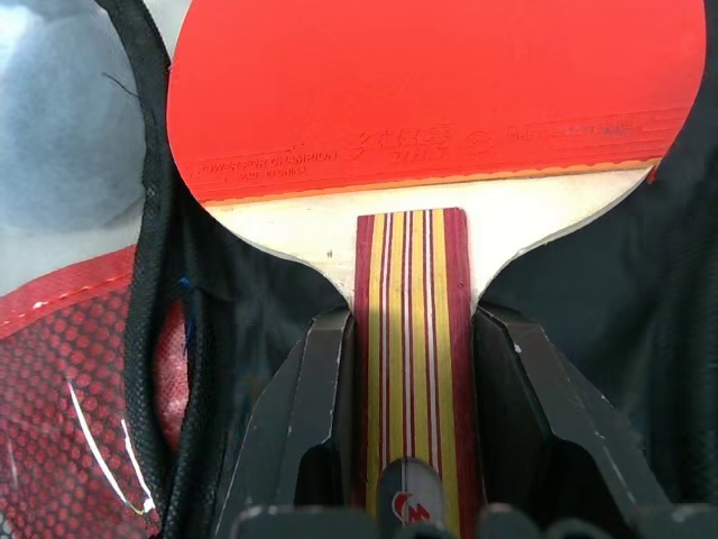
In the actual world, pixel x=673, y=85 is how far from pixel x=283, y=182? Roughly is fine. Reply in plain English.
The estimated distance from pixel x=283, y=182 to pixel x=673, y=85 is 9 centimetres.

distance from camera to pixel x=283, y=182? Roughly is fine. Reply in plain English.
Pixel x=283, y=182 has a depth from the camera of 11 centimetres.

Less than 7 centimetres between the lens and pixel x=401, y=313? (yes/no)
No.

